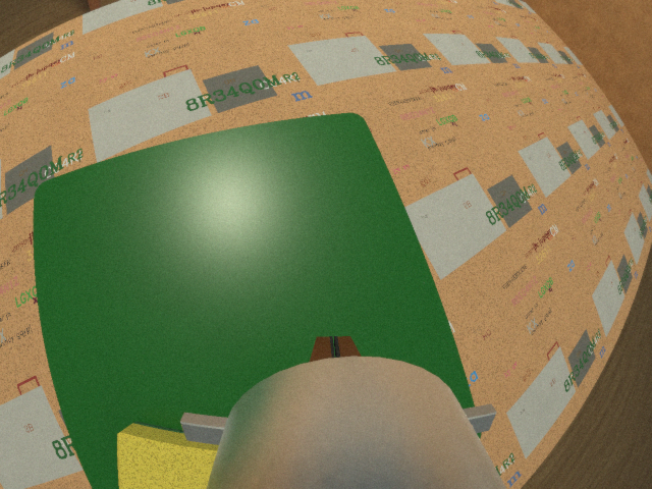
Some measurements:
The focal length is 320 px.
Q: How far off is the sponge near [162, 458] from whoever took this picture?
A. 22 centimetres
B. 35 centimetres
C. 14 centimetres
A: C. 14 centimetres
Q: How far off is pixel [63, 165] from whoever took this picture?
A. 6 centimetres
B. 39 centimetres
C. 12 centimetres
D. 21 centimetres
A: D. 21 centimetres
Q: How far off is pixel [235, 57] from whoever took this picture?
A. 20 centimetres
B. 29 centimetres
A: B. 29 centimetres
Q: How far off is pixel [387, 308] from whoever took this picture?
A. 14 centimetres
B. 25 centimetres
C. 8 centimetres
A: B. 25 centimetres
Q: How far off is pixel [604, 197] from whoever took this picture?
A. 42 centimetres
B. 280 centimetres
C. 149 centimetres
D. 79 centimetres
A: A. 42 centimetres
